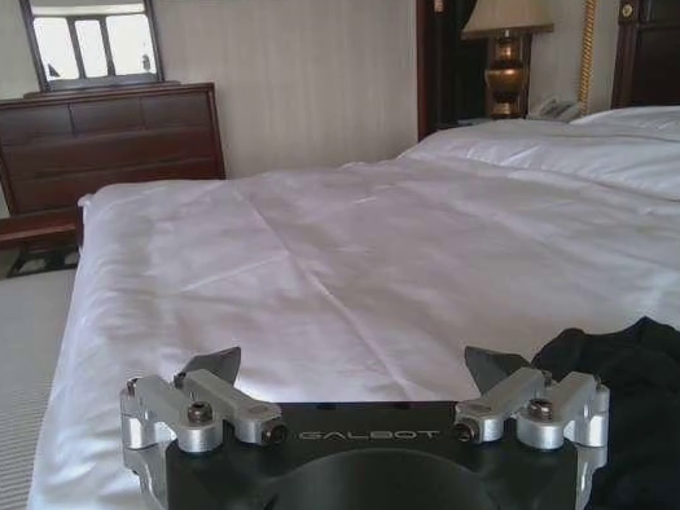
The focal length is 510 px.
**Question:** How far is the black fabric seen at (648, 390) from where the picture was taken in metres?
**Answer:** 0.37 m

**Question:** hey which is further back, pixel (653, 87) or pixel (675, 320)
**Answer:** pixel (653, 87)

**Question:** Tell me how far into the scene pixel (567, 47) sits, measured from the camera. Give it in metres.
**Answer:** 2.45 m

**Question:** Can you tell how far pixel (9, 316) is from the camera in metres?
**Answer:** 1.08 m

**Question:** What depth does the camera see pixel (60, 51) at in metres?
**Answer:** 2.83 m

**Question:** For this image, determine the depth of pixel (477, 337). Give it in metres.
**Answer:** 0.55 m

